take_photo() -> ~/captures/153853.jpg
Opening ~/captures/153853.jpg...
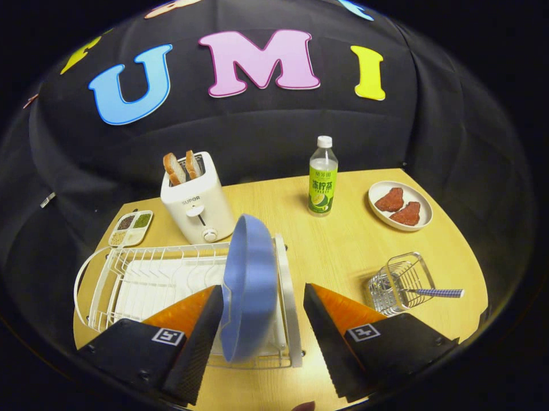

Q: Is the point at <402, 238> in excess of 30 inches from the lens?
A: nope
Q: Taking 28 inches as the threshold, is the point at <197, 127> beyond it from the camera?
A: nope
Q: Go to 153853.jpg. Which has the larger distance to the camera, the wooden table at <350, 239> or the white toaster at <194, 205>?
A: the wooden table
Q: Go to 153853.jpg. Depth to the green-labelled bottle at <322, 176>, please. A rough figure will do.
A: 14 inches
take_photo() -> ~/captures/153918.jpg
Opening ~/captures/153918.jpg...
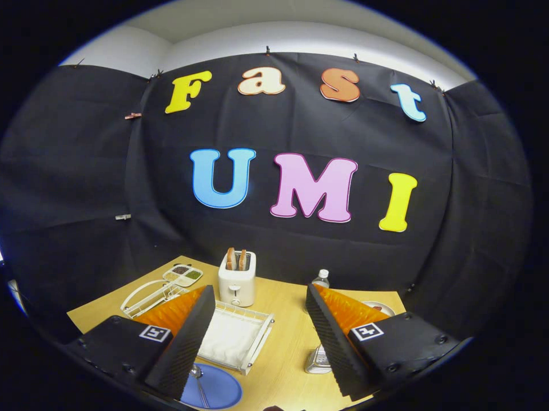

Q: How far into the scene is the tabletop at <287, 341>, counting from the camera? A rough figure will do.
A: 16 inches
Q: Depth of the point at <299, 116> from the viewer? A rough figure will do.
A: 28 inches
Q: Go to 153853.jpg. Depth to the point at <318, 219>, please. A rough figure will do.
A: 17 inches
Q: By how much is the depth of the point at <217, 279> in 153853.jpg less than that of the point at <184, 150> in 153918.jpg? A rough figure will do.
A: 20 inches
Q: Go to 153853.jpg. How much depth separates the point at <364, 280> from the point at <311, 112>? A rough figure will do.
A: 9 inches
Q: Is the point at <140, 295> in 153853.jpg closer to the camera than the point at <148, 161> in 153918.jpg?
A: yep
